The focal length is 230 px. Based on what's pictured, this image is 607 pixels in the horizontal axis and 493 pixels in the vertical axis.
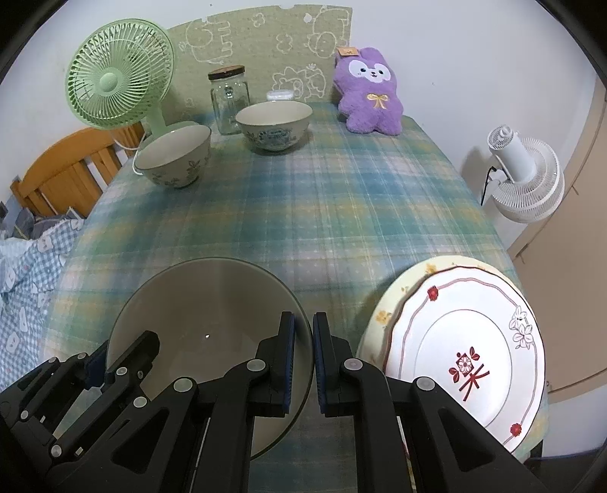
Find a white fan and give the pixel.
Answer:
(527, 178)

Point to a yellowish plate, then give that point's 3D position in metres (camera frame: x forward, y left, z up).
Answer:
[387,303], at (0.165, -0.064, -0.033)

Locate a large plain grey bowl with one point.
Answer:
(197,303)

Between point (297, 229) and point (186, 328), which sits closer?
point (186, 328)

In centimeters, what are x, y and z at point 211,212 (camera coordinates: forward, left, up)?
(28.3, 11.7, 6.1)

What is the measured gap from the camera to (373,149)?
0.366 m

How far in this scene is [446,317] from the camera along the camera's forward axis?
16.6 cm

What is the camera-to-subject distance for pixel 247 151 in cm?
36.7

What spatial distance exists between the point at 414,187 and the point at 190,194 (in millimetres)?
331

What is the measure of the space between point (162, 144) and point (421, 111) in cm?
61.5

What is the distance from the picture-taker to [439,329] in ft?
0.533

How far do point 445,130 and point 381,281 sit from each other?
59.8 centimetres

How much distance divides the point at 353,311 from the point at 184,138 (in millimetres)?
356

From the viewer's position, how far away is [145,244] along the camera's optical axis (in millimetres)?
258

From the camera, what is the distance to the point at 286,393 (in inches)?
2.75

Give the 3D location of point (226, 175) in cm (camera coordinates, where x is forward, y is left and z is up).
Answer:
(32.9, 11.6, 12.9)

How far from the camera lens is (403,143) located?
0.387 meters

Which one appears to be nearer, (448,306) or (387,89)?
(448,306)

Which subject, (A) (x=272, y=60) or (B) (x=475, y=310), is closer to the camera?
(B) (x=475, y=310)

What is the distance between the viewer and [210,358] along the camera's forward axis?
0.152 m
